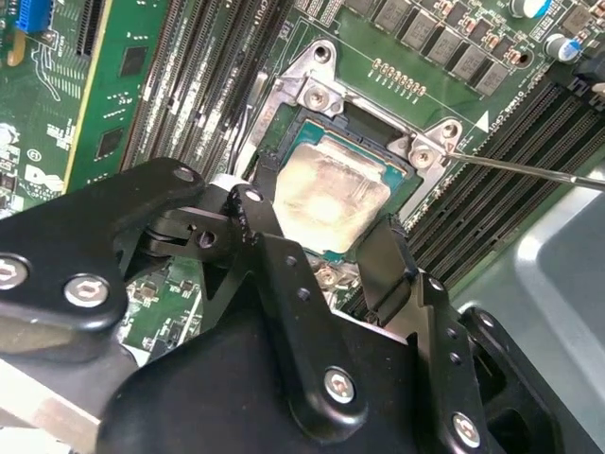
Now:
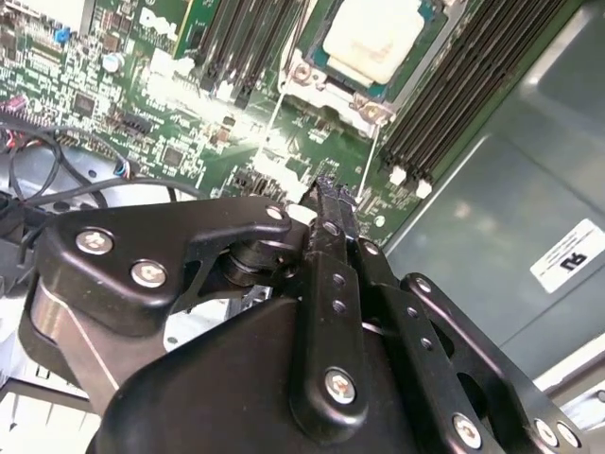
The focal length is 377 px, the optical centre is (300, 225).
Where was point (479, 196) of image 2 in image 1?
hidden
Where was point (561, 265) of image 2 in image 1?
out of view
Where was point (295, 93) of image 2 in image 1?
hidden
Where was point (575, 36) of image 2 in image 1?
[585, 206]
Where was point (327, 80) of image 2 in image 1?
hidden
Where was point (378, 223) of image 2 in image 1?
hidden
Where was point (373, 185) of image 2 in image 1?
hidden
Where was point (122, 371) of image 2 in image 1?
on the gripper
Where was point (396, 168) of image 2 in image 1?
hidden
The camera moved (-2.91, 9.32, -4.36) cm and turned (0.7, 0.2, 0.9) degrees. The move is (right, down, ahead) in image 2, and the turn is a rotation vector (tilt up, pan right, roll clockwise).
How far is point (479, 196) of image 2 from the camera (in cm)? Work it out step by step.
In image 1: hidden, so can't triangulate
Depth by eye: about 21.3 cm
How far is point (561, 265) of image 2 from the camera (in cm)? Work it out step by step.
In image 1: out of view, so can't triangulate
Depth by eye: about 15.1 cm
